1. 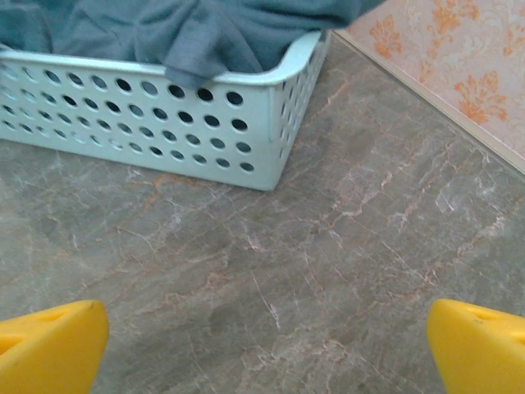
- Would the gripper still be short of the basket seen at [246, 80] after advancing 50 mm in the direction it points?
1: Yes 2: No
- 1
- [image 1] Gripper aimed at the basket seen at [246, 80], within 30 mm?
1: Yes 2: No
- 2
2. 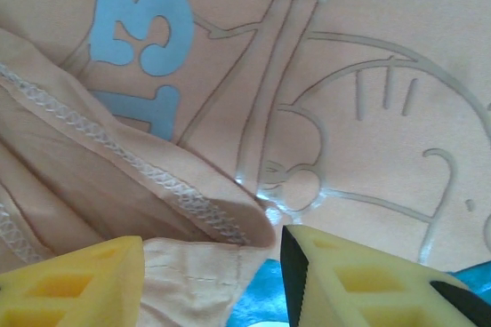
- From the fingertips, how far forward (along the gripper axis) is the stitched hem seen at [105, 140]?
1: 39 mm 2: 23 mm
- 2
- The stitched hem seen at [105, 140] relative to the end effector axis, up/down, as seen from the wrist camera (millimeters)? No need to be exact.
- 18 mm up
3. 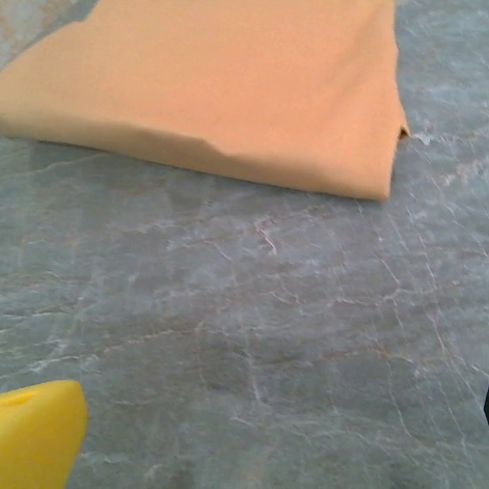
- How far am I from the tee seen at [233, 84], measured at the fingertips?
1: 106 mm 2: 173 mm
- 2
